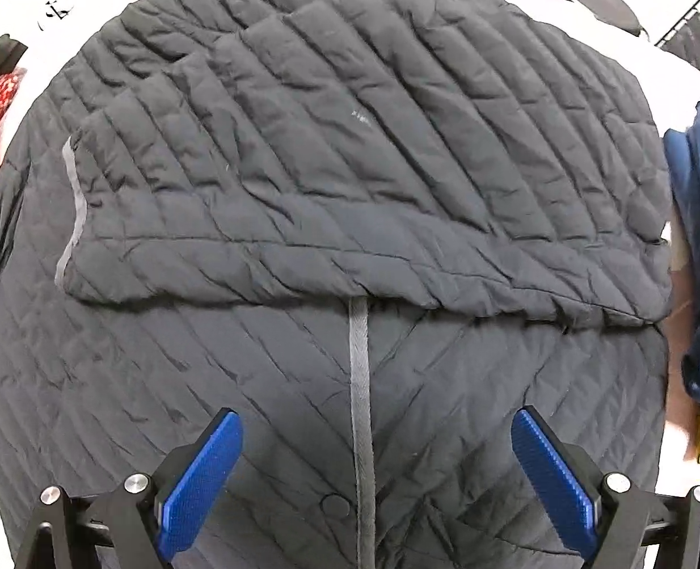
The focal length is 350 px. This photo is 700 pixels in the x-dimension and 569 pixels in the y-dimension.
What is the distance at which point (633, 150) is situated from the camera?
0.755ft

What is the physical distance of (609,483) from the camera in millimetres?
57

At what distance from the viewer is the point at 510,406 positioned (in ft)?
0.636

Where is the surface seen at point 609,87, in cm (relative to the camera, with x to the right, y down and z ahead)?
(25.9, -21.4, 24.3)

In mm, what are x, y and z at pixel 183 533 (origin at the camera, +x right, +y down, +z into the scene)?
(-42, 59, 62)

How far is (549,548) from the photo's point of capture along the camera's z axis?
0.557ft

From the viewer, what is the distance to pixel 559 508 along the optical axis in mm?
65

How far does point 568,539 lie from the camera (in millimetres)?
55

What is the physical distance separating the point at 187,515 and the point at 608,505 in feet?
0.338

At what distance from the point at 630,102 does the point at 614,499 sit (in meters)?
0.386

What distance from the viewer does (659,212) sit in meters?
0.219

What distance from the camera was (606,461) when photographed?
189 millimetres

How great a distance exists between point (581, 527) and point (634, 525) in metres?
0.014

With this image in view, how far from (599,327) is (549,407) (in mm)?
72

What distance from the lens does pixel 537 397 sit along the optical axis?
195 mm

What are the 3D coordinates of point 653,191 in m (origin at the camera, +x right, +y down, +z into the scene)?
(0.273, -0.094, 0.223)
